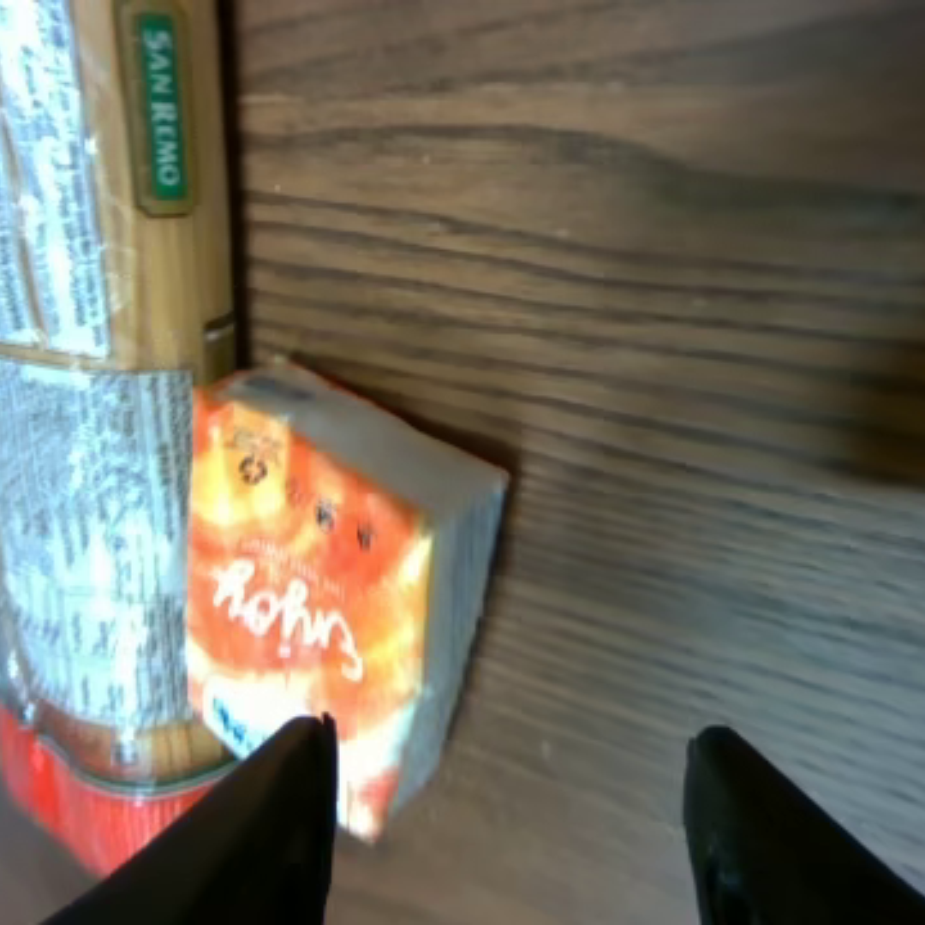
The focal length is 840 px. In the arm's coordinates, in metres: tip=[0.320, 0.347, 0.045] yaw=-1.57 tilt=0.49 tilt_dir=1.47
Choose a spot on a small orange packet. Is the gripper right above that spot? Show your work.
Small orange packet: pixel (343, 504)
Going straight down, the gripper lands at: (662, 568)
Error right in the image ≈ -0.044 m
Error up in the image ≈ 0.012 m
Image right, in the arm's axes = (cos(yaw), sin(yaw)) = (cos(-1.57), sin(-1.57)) = (0.001, -1.000)
Image up, in the arm's axes = (-sin(yaw), cos(yaw)) = (1.000, 0.001)
Move = error right × image right + error up × image up = -0.044 × (0.001, -1.000) + 0.012 × (1.000, 0.001) = (0.012, 0.044) m
Goal = tip + move = (0.320, 0.347) + (0.012, 0.044) = (0.332, 0.391) m
Distance to move = √(0.012² + 0.044²) = 0.046 m
Lined up (within 0.02 m)? 0.046 ≥ 0.02, so no
